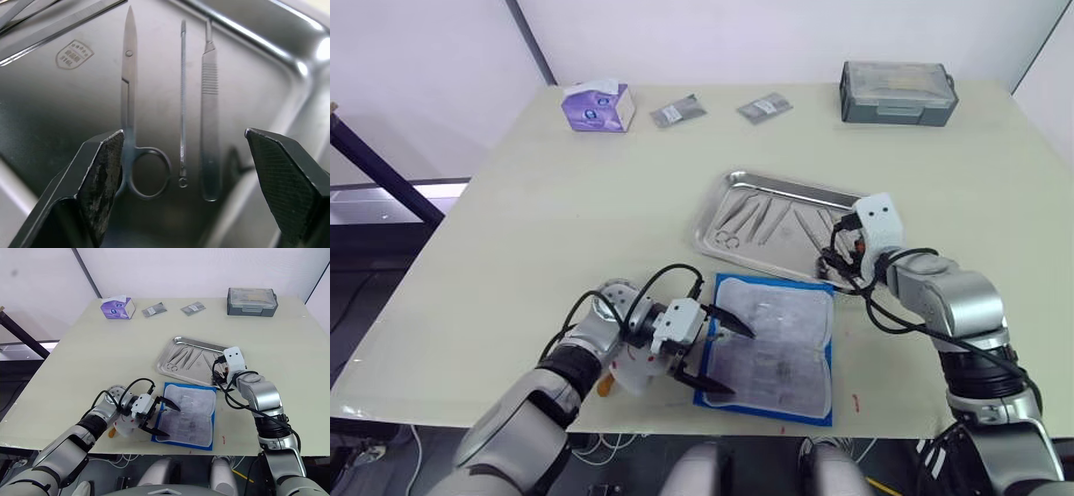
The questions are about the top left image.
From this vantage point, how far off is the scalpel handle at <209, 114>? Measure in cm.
About 12 centimeters from the camera.
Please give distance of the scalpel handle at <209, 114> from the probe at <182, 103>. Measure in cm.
~2 centimeters
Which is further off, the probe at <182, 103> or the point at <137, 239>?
The probe at <182, 103> is deeper.
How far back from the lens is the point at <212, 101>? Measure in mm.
125 millimeters.
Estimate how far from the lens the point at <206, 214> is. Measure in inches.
That's 4 inches.
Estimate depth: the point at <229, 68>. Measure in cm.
13 centimeters or so.
